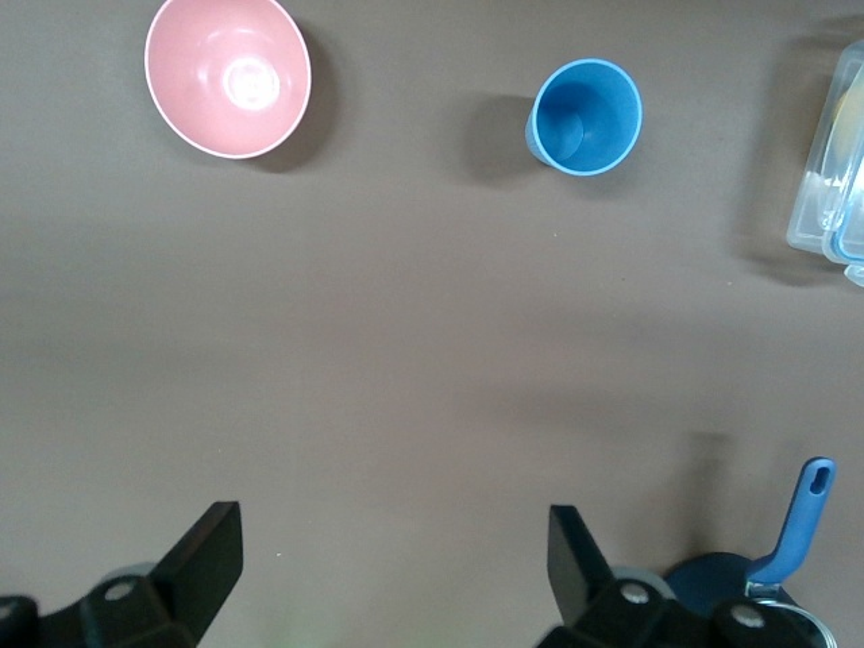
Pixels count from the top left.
vertical offset, wrist-cam image, gripper line to the blue cup
No need to be exact. Answer in a sentence.
Seen from the wrist camera, the blue cup sits off the gripper axis vertically, at 21 centimeters up.

Along the gripper's pointing direction, how far is the fingertip plane from the blue cup? No need to be exact. Answer in a sentence.
Moving straight along its axis, the tool tip reaches the level of the blue cup after 35 centimeters.

Is the gripper currently to the right of the blue cup, so that it must move left?
No.

